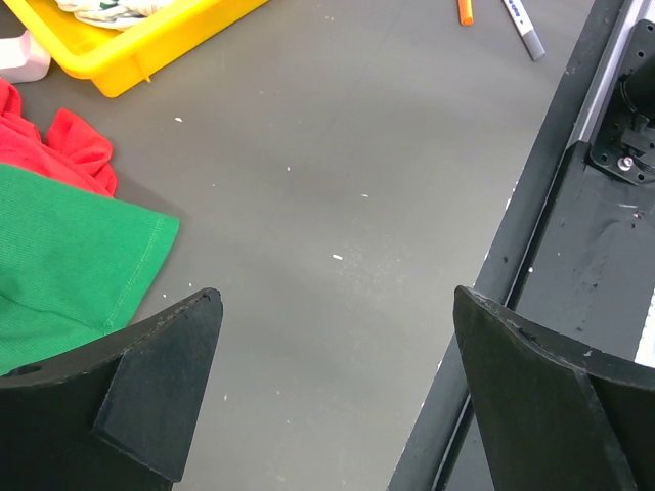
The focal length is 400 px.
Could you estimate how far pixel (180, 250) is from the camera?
about 32.8 centimeters
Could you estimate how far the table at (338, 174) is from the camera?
about 36.1 centimeters
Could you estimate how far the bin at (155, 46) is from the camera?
about 32.7 centimeters
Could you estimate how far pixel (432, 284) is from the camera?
about 34.8 centimeters
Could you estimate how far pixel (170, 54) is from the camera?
about 35.3 centimeters
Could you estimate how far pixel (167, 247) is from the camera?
about 30.6 centimeters
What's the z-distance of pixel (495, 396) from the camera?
about 10.9 centimeters
